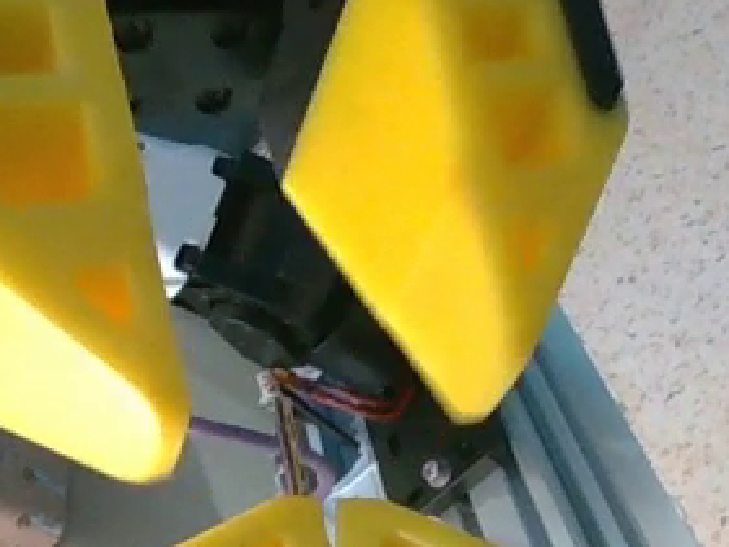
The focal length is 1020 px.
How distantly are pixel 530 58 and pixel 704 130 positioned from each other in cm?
39.0

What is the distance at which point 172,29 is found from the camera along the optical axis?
152 millimetres

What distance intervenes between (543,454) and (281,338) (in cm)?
12.9

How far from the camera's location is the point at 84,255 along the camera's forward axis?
90mm

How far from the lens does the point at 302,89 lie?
0.484ft

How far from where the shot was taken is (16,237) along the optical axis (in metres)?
0.088

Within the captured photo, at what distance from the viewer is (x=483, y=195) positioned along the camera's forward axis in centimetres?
10.9

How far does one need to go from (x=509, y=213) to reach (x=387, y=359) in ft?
1.368

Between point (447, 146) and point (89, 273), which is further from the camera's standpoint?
point (447, 146)

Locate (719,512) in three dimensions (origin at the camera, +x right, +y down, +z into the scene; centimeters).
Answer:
(13.1, 8.8, 39.1)

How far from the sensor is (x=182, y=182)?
1.482 ft

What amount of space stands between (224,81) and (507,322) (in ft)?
0.254

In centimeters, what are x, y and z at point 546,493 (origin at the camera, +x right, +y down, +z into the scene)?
(7.8, 9.5, 45.6)

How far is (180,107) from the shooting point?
0.545 feet

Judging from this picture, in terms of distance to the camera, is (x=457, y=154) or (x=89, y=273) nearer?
(x=89, y=273)

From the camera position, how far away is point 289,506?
0.090 meters

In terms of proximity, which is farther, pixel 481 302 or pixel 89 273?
pixel 481 302

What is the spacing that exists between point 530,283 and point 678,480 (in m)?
0.327

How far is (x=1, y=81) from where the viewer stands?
0.298 ft

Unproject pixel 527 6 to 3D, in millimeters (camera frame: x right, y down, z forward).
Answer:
(19, -32, 120)
